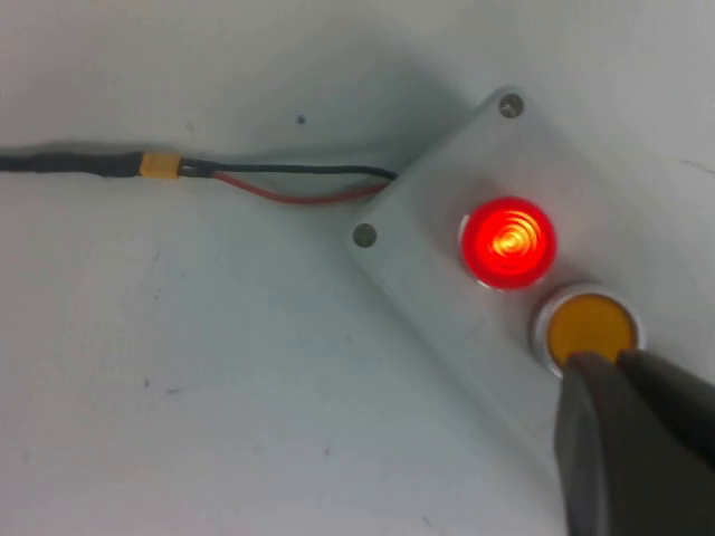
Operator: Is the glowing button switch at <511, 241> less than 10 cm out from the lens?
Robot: no
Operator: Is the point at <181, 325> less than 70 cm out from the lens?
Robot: yes
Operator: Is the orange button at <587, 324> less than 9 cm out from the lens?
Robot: no
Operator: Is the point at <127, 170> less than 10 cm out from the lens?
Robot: no
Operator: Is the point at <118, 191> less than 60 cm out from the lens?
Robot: yes
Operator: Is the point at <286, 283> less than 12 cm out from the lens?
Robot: no
